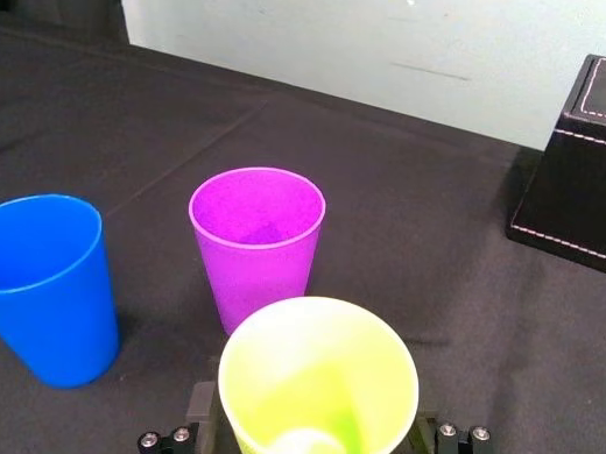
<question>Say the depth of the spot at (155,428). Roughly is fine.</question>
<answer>Roughly 21 cm</answer>
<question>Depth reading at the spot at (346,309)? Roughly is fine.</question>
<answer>Roughly 17 cm</answer>
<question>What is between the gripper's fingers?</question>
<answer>The yellow-green cup</answer>
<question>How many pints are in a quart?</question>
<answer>Two pints</answer>
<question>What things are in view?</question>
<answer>Blue, purple and yellow-green cups, a black box with pale stitching, and part of a gripper</answer>
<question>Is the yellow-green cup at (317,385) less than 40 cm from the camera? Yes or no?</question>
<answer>Yes</answer>
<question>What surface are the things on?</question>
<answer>They are on a surface covered with dark cloth.</answer>
